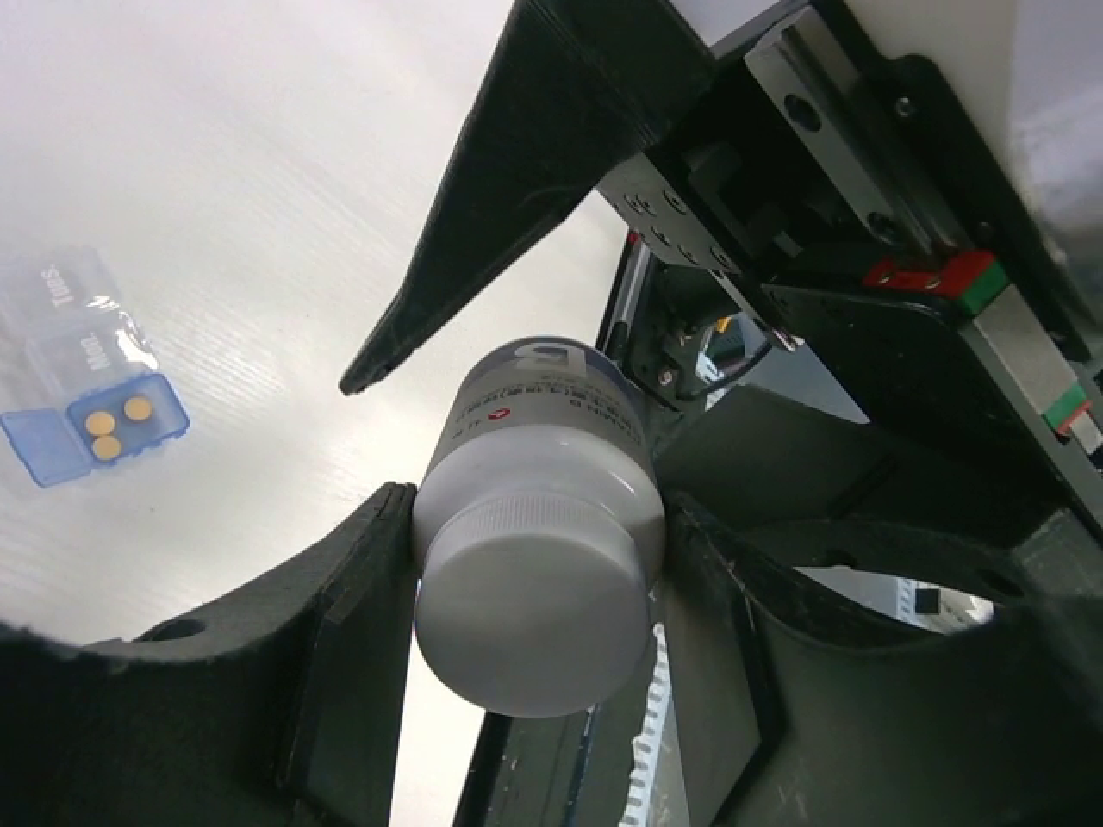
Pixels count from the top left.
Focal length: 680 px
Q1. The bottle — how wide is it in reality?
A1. 4.6 cm

